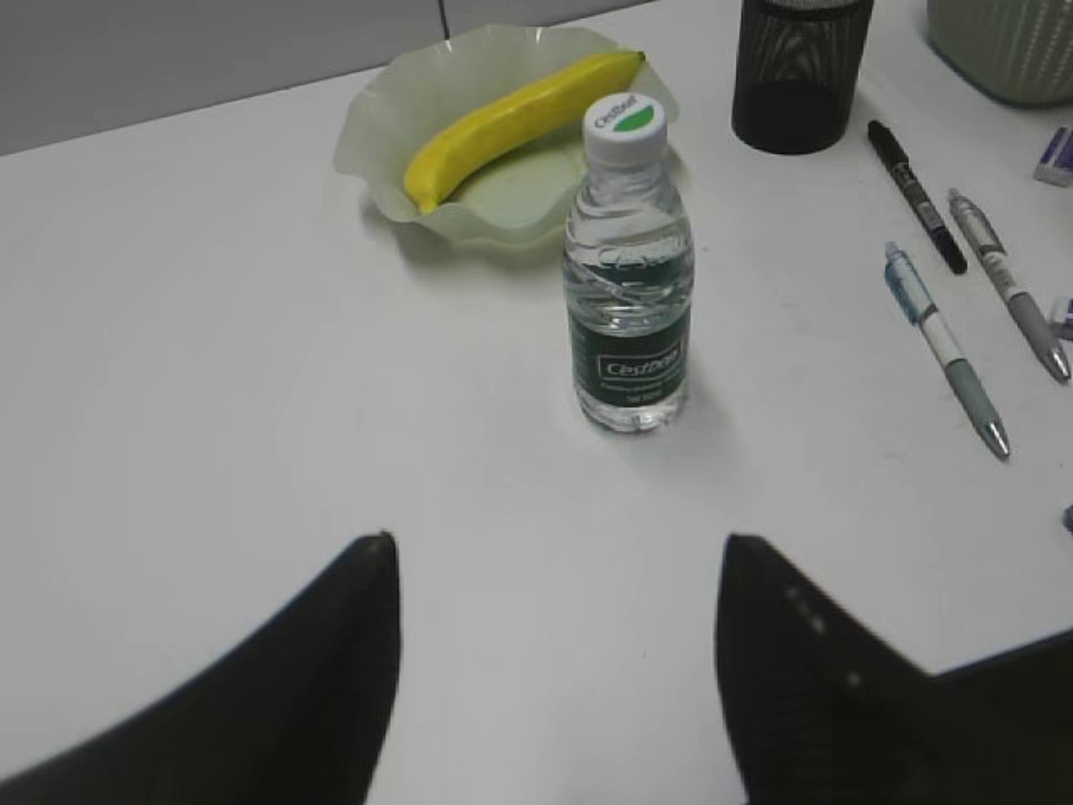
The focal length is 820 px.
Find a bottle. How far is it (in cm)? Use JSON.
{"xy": [627, 260], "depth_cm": 33.1}
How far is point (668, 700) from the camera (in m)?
0.334
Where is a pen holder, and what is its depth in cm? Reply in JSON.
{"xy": [798, 46], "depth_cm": 49.4}
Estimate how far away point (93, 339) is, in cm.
50.5
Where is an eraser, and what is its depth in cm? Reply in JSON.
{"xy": [1057, 163], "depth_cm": 49.8}
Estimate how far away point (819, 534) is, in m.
0.374
